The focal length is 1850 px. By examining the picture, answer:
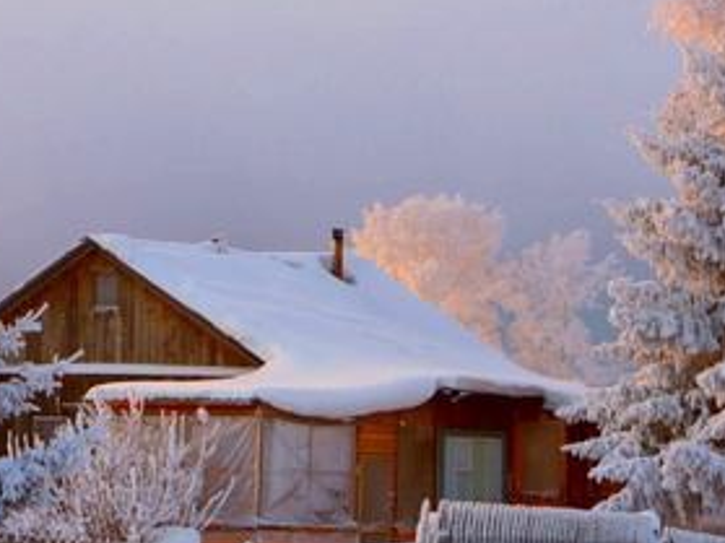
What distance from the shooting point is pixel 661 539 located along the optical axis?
20929mm

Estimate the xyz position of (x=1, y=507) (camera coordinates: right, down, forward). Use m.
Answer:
(-2.69, 1.76, 13.78)

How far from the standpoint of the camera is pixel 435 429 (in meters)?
36.6

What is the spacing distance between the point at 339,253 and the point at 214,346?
8682 mm

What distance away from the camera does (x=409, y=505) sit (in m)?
36.2

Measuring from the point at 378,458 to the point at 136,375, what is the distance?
498cm

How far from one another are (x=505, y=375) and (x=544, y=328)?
2758 centimetres

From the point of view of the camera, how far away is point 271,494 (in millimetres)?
33153

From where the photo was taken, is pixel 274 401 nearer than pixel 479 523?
No

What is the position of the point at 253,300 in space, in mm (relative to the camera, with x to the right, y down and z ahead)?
(-2224, 584, 37796)

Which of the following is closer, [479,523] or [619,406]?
[479,523]

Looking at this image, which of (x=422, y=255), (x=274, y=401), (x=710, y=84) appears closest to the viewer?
(x=710, y=84)

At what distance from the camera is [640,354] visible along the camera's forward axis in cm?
2584

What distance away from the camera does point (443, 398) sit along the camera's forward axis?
35819mm

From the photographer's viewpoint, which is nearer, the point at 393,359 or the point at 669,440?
the point at 669,440

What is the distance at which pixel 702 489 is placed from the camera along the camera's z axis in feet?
80.4

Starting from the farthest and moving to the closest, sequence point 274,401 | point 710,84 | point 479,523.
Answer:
point 274,401
point 710,84
point 479,523

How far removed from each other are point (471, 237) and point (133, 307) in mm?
28056

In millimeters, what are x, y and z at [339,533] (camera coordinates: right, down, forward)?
(-419, 4698, 33097)

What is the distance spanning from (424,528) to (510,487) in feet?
67.3

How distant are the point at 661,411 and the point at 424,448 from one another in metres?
11.7

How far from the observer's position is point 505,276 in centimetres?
6516

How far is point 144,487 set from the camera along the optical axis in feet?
76.6
